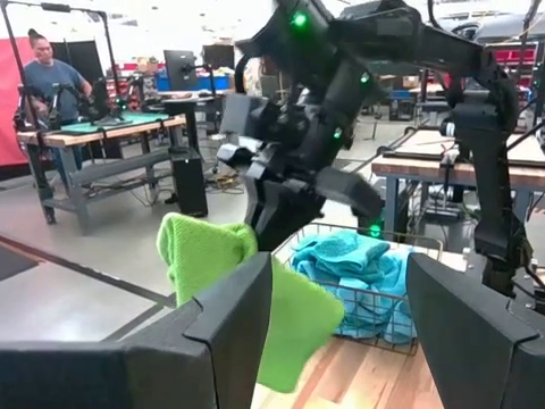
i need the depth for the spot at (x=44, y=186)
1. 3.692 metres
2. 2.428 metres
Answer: 1
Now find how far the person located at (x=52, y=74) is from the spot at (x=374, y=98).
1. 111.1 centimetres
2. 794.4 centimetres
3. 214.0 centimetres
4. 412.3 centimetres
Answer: 4
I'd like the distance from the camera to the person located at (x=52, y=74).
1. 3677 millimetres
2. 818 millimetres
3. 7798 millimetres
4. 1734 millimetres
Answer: 1
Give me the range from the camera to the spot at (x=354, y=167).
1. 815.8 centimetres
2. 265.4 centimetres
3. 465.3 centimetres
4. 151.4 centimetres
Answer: 3
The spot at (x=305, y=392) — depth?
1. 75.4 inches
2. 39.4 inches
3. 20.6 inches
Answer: 3
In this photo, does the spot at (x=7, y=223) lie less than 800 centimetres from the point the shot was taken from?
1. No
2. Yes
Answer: 2
